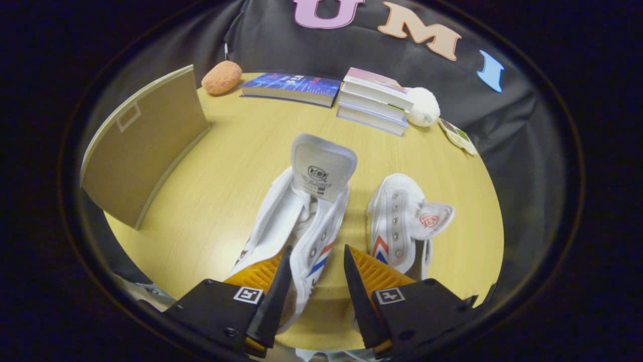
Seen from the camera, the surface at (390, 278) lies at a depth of 8.7 centimetres.
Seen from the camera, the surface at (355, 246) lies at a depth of 19.7 centimetres.
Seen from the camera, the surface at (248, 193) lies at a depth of 21.3 centimetres.
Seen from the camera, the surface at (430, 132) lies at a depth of 39.6 centimetres.
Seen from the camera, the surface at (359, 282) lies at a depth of 8.8 centimetres.
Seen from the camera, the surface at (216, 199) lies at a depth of 19.8 centimetres.
